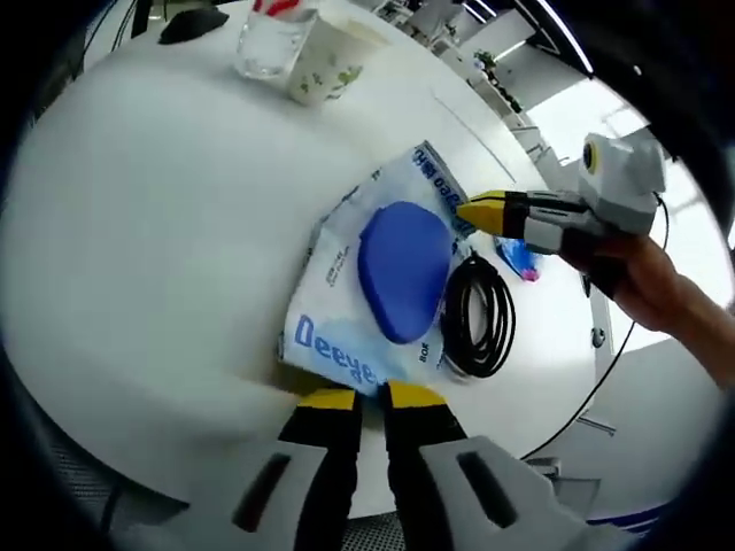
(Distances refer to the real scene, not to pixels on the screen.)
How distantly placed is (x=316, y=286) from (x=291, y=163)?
89 millimetres

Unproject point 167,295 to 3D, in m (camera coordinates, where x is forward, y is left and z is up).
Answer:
(0.086, 0.101, -0.010)

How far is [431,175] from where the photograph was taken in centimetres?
20.6

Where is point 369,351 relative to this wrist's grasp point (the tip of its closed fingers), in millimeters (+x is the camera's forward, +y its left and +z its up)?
(7, 0, 7)

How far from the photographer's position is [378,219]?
15.9 cm

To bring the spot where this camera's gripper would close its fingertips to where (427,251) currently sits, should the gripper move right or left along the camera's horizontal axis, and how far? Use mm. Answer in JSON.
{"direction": "right", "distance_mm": 43}

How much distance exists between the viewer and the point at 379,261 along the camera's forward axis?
15.1cm

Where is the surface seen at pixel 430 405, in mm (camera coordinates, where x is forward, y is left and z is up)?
(83, -22, -51)

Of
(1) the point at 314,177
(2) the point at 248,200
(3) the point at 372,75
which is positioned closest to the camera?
(2) the point at 248,200

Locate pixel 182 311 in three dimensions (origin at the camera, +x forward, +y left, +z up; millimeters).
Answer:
(89, 93, -18)

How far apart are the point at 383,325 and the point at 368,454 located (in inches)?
3.32

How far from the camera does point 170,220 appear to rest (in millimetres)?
93

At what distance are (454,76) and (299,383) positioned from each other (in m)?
0.956

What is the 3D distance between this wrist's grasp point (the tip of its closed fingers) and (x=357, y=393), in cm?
2.5

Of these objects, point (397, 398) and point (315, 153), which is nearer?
point (397, 398)

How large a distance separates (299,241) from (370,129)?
0.148 m

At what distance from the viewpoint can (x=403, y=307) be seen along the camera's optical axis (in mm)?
152

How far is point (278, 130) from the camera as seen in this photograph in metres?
0.146

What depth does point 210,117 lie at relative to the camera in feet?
0.381

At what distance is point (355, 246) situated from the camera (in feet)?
0.484

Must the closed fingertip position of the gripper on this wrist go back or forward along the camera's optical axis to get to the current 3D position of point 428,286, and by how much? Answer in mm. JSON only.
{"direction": "forward", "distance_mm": 45}

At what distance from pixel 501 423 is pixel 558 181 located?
1.773 meters

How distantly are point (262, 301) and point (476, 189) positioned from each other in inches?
12.05

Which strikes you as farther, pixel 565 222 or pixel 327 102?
pixel 327 102

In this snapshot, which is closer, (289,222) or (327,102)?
(289,222)

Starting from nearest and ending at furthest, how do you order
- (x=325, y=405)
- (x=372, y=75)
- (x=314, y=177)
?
(x=325, y=405) < (x=314, y=177) < (x=372, y=75)

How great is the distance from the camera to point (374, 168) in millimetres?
191
